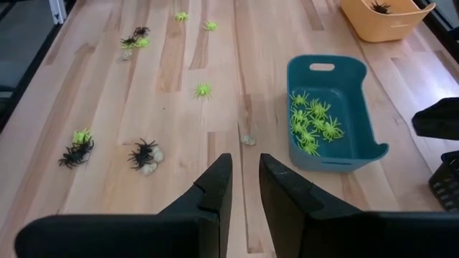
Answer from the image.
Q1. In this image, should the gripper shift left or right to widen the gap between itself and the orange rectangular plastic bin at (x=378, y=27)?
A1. left

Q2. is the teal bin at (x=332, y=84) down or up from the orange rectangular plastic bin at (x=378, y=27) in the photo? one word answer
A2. down

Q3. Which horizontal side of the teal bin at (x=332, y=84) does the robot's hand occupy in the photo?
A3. left

